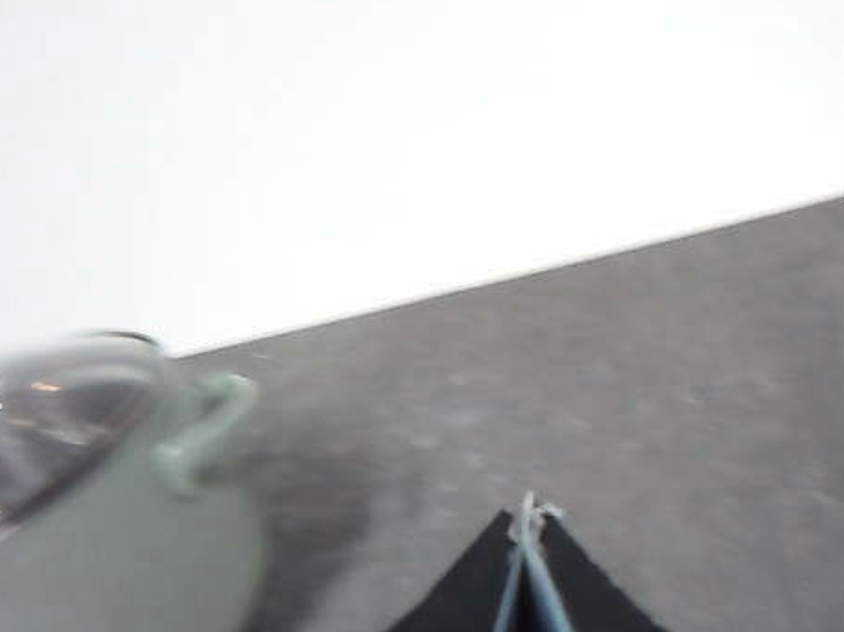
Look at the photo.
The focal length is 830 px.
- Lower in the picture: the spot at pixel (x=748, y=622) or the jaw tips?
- The spot at pixel (x=748, y=622).
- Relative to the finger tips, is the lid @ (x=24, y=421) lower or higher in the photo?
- Higher.
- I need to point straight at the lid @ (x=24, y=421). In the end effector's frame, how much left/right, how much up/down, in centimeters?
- Left 26.4 centimeters, down 11.1 centimeters.
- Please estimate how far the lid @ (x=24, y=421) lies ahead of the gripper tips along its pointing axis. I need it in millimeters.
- Approximately 282 millimeters.
